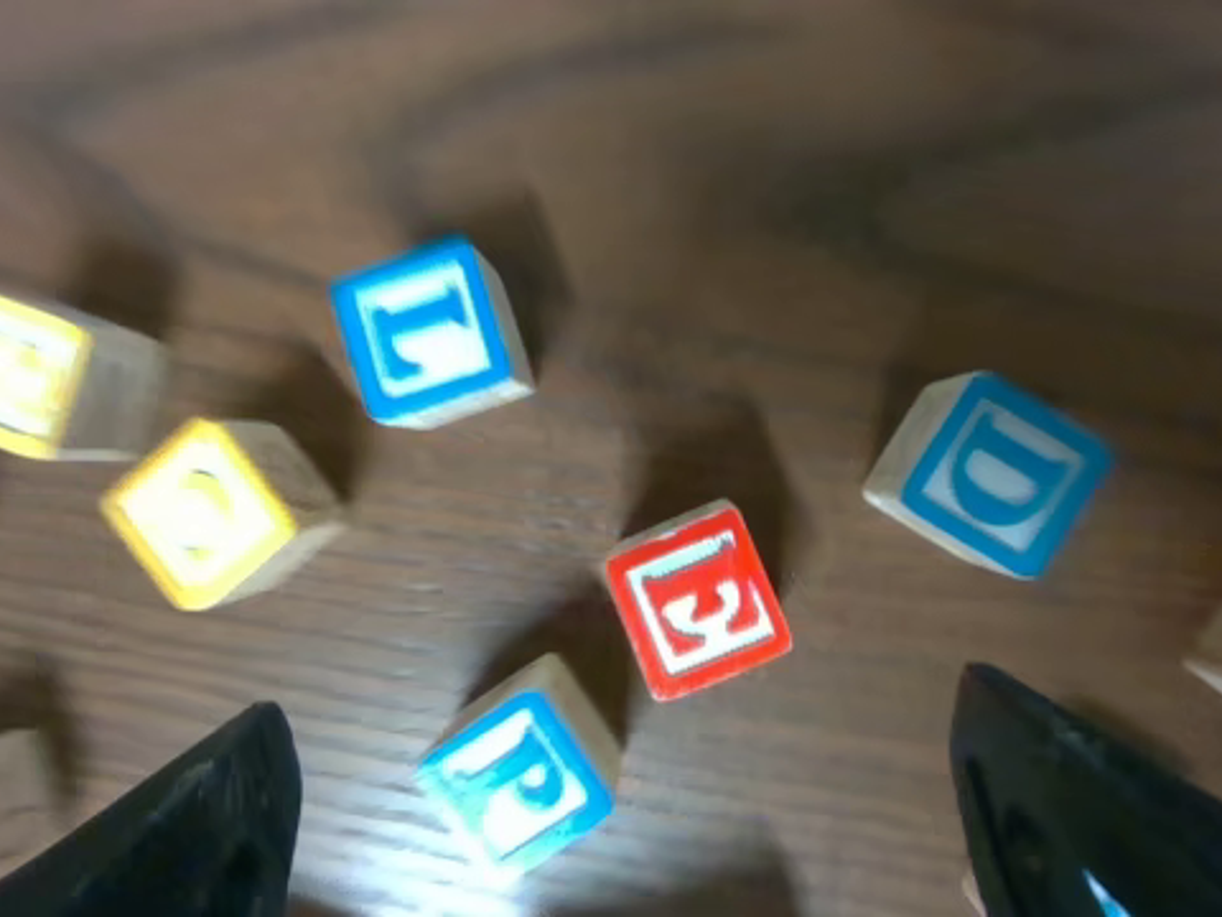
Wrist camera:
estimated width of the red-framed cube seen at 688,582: 3 cm
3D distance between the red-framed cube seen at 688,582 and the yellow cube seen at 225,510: 10 cm
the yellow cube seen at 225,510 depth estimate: 17 cm
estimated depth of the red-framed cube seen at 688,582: 16 cm
